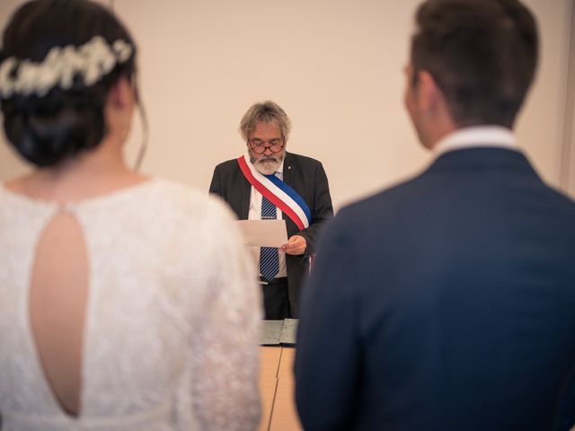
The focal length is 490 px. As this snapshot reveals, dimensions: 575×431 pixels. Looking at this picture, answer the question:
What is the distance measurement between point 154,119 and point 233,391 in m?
3.04

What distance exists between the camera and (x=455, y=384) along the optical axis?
73 centimetres

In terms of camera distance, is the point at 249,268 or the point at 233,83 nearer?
the point at 249,268

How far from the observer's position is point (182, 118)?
3.52m

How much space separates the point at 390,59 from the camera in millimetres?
3441

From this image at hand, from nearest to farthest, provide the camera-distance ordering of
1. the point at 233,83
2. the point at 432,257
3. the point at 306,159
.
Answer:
the point at 432,257 → the point at 306,159 → the point at 233,83

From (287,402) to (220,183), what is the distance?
1.51m

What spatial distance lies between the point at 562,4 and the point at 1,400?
3876 millimetres

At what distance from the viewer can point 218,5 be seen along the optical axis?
3.41m

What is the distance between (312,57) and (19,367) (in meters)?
3.06

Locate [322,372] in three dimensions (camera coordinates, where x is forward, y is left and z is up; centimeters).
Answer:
(80, -6, -25)

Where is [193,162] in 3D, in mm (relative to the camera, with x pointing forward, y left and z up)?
(3561, 679, 387)

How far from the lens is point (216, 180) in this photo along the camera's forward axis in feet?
8.74

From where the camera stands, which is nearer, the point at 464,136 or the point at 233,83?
the point at 464,136

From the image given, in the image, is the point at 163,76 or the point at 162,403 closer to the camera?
the point at 162,403

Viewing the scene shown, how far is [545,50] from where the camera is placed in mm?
3408

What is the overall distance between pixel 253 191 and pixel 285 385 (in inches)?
53.1

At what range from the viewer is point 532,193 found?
73 cm

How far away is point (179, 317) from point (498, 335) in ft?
1.53

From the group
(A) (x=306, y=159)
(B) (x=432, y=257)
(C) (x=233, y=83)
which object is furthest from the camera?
(C) (x=233, y=83)

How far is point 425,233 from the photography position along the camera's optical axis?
70 cm

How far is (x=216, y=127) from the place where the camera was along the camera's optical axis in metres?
3.51

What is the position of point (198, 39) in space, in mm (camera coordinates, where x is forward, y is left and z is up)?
(3439, 625, 1234)
